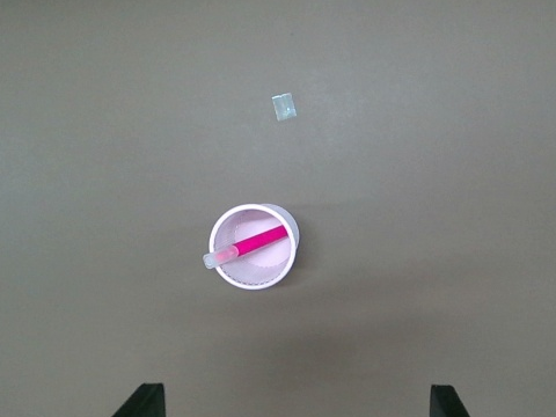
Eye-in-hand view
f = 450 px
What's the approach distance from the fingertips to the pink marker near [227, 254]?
Approx. 32.5 cm.
